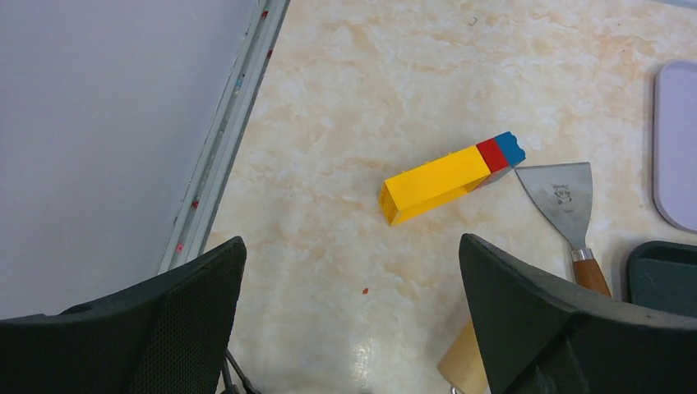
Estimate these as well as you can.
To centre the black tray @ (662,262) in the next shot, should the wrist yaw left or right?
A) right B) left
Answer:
A
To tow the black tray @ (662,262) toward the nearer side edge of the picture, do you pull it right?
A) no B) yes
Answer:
B
